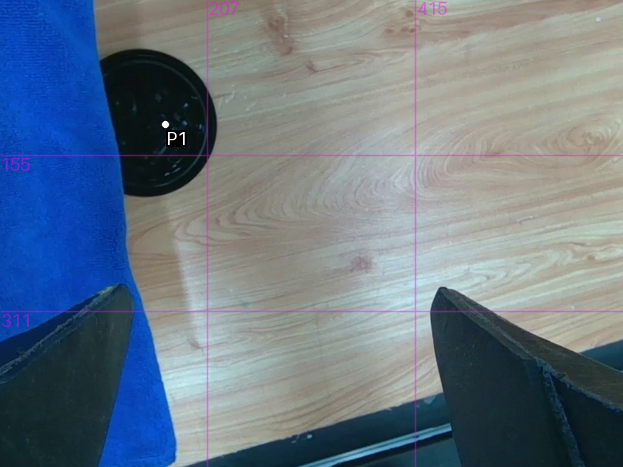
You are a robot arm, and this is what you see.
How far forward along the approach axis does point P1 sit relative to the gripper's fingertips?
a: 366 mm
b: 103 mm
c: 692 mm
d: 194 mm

d

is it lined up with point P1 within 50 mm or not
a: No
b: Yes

a

